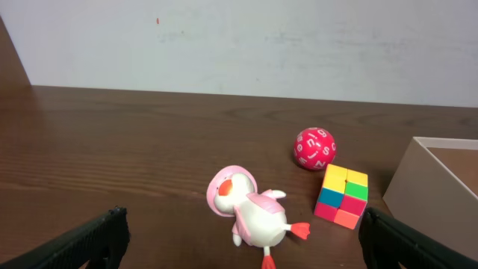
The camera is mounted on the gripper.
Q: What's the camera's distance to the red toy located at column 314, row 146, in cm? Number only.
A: 34.5
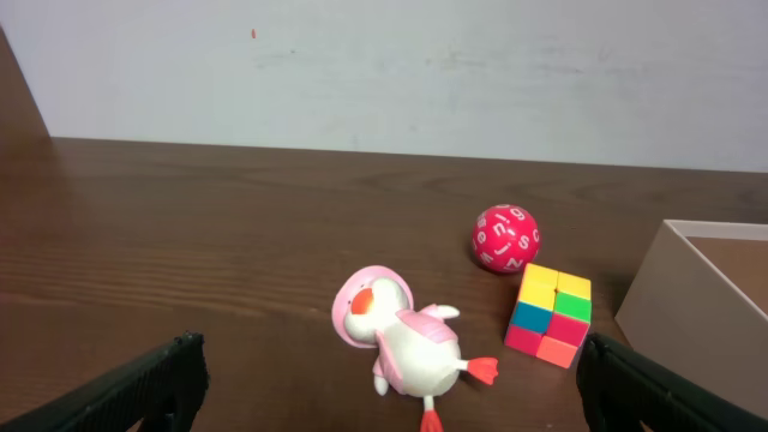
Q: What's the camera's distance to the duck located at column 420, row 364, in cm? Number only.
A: 24.1
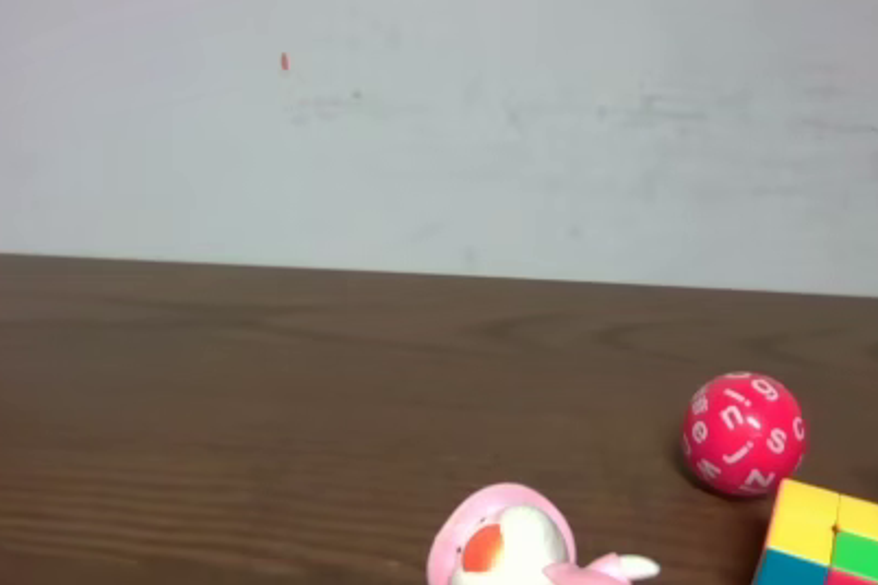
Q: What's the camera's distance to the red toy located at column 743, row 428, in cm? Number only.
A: 34.5
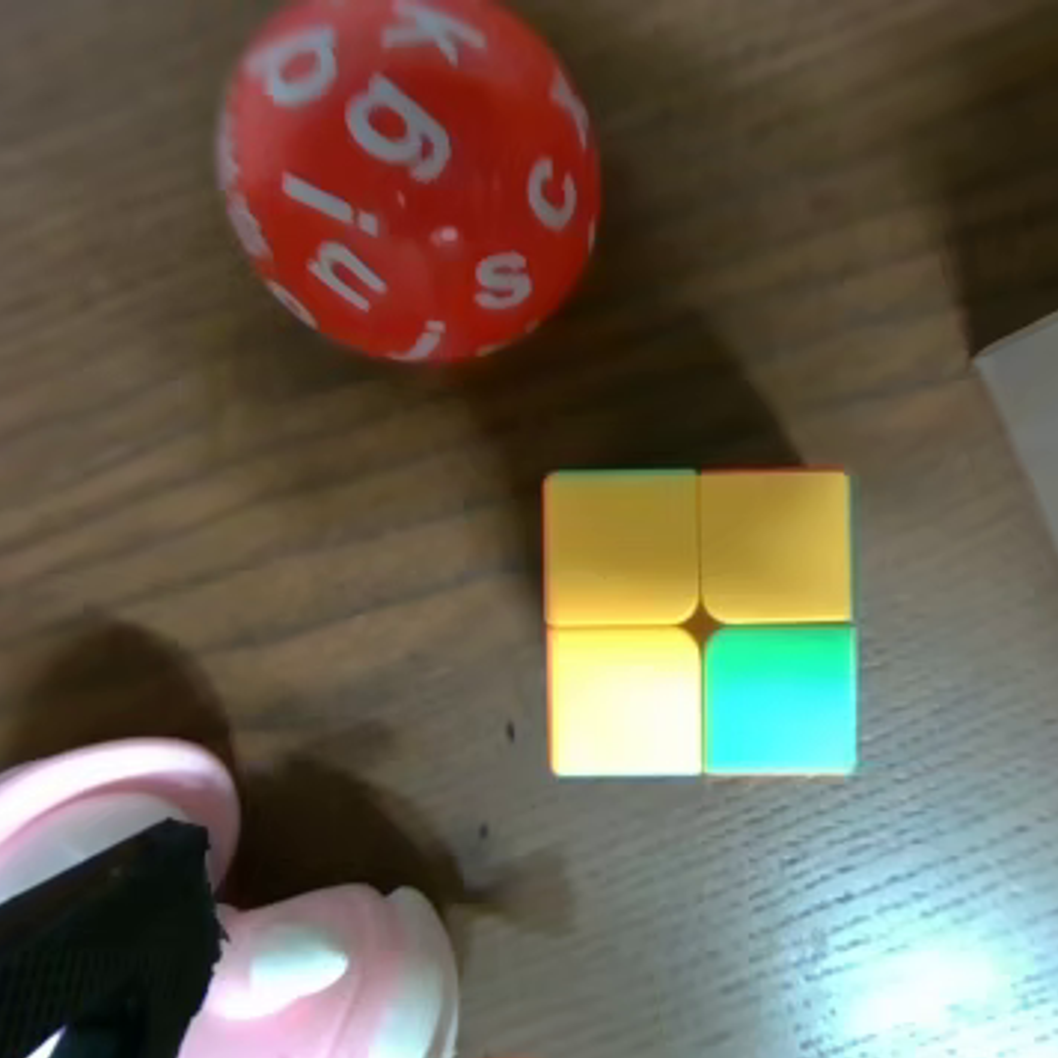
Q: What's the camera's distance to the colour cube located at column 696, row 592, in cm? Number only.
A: 15.4
